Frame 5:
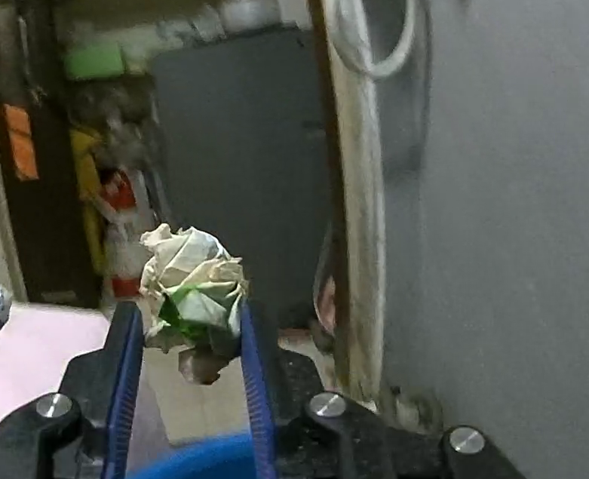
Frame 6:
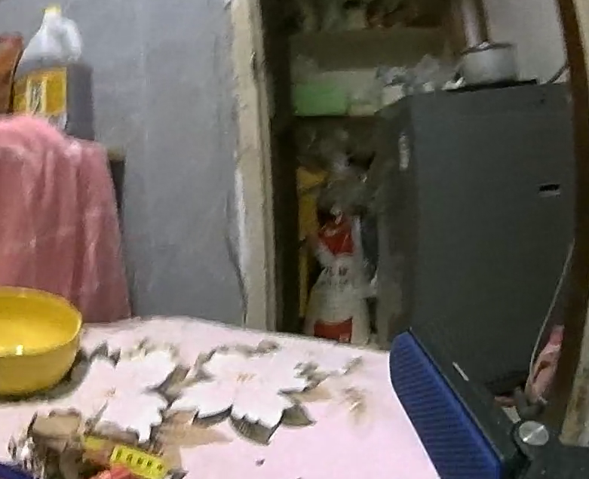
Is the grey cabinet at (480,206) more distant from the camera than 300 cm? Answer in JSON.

{"result": false}

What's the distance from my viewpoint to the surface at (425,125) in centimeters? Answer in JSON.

{"result_cm": 107.5}

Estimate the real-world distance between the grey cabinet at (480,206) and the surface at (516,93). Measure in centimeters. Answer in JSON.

{"result_cm": 30.6}

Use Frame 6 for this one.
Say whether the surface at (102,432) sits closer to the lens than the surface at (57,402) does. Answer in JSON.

{"result": true}

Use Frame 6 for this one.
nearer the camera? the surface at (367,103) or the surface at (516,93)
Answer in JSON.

{"result": "surface at (516,93)"}

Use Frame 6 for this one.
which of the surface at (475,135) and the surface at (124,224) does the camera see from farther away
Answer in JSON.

{"result": "surface at (475,135)"}

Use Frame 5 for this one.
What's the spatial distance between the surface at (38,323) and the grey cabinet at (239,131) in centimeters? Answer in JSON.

{"result_cm": 83.4}

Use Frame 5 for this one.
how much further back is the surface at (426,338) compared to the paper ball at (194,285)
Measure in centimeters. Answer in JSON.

{"result_cm": 83.5}

